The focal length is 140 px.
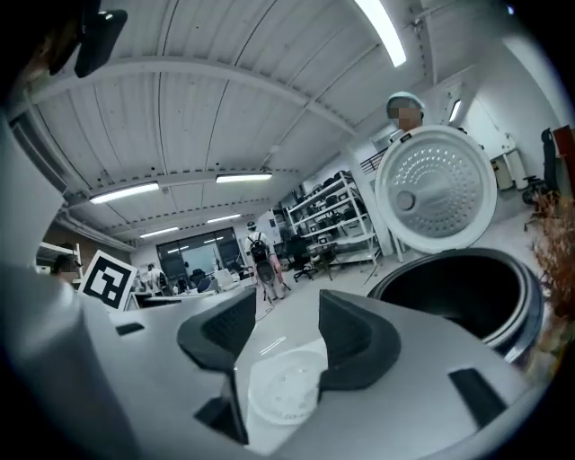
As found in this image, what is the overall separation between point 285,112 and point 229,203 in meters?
3.352

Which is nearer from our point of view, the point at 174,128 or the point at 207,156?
the point at 174,128

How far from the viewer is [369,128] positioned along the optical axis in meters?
2.203

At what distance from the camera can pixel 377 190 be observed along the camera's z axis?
29.1cm

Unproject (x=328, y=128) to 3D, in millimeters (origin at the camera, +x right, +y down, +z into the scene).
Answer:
(841, -1924, 2326)

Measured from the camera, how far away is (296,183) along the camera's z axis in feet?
13.660

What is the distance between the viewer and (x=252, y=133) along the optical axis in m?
1.933

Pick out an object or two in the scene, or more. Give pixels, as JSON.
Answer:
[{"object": "tray", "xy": [282, 392]}, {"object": "dark inner pot", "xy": [461, 292]}]

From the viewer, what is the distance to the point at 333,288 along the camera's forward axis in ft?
6.961

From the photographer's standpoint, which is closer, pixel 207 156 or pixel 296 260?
pixel 207 156

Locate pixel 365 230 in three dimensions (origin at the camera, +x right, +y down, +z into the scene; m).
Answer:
(1.485, 0.110, 2.343)

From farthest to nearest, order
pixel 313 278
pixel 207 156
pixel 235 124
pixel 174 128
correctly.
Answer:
pixel 313 278, pixel 207 156, pixel 235 124, pixel 174 128

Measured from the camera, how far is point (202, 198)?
3254 millimetres

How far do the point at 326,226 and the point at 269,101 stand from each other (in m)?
2.714

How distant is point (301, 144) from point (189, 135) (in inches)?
82.39

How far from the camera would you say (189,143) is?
61.92 inches

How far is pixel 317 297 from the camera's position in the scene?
2036 mm

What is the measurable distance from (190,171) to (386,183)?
291.9cm
